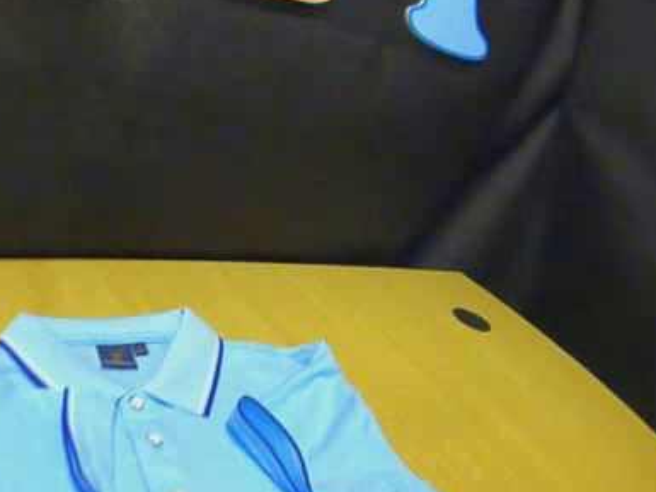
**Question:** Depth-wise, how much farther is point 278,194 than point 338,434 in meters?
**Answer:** Behind point 338,434, at a greater camera distance, sits point 278,194, by 0.229 m.

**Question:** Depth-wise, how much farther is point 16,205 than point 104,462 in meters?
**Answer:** Behind point 104,462, at a greater camera distance, sits point 16,205, by 0.165 m.

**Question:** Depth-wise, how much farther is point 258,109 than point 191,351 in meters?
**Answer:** Behind point 191,351, at a greater camera distance, sits point 258,109, by 0.134 m.

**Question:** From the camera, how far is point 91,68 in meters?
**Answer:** From the lens, point 91,68 is about 0.418 m away.

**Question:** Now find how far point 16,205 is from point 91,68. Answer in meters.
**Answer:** Going straight from point 91,68 to point 16,205 covers 0.157 m.

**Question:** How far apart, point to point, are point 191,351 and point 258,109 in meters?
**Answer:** The distance from point 191,351 to point 258,109 is 0.280 m.

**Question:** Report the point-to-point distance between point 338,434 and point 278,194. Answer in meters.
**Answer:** In the real scene, point 338,434 and point 278,194 are separated by 0.312 m, point to point.

